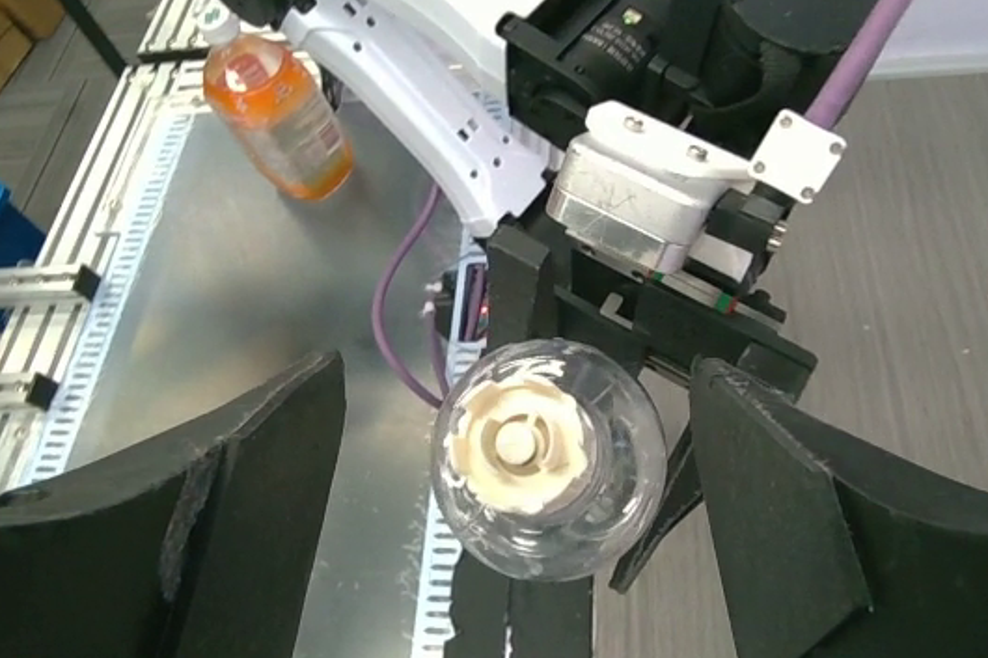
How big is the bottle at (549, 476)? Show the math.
True span: about 6.1 cm
Edges: (549, 340), (549, 578)
Span in the image = 578 - 340 = 238 px
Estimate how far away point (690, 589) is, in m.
0.51
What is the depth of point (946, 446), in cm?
52.8
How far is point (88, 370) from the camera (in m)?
0.68
